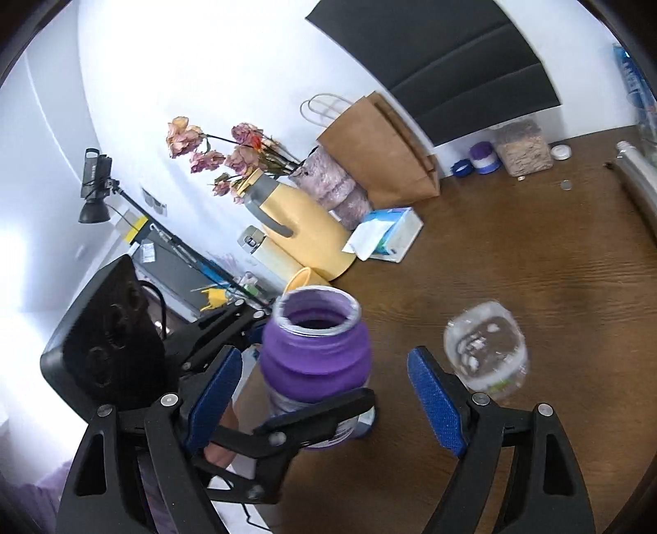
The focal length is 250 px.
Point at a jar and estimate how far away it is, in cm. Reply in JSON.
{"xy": [315, 352], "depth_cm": 9.8}
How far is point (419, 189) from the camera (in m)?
0.499
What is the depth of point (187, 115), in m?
0.688
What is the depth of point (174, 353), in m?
0.142
